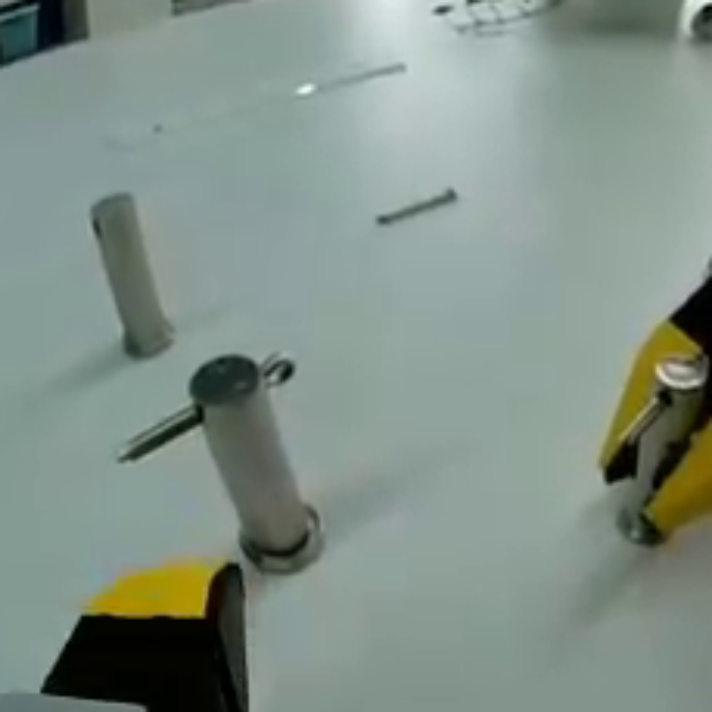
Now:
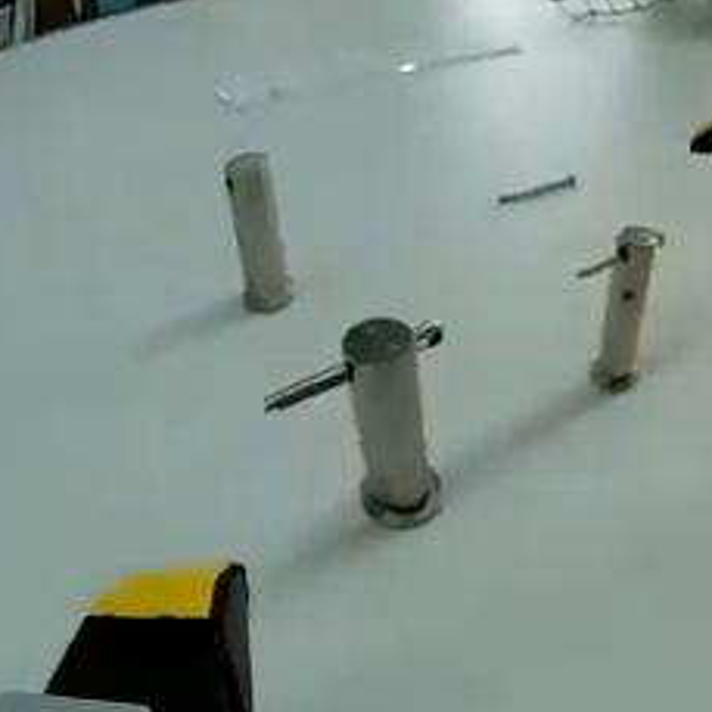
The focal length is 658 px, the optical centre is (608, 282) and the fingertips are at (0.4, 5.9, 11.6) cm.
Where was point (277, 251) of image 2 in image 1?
[150, 293]
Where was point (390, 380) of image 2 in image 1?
[242, 421]
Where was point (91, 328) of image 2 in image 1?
out of view
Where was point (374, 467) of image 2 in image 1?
[246, 512]
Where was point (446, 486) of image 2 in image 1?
[326, 523]
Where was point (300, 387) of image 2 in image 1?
[151, 434]
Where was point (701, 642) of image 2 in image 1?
[607, 667]
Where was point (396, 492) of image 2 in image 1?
[272, 535]
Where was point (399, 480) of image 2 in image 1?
[273, 522]
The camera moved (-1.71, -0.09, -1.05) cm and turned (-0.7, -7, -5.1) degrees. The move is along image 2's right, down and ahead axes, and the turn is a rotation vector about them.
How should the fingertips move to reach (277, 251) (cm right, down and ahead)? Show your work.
Same point in image 1: (150, 293)
Lens distortion: too large to triangulate
Estimated depth ≈ 24.7 cm
Right of the camera ≈ -13.7 cm
Down from the camera ≈ -1.3 cm
From the fingertips = (right, down, depth) - fingertips = (-13.7, -1.3, 24.7) - (0.4, 5.9, 11.6) = (-14.1, -7.2, 13.1) cm
Is that point where the fingertips would close? no
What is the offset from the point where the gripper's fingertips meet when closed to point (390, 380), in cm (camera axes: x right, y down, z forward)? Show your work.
Same point in image 1: (242, 421)
Lens distortion: too large to triangulate
Estimated depth ≈ 15.4 cm
Right of the camera ≈ -5.3 cm
Down from the camera ≈ 2.4 cm
From the fingertips = (right, down, depth) - fingertips = (-5.3, 2.4, 15.4) - (0.4, 5.9, 11.6) = (-5.7, -3.5, 3.8) cm
Is that point where the fingertips would close? no
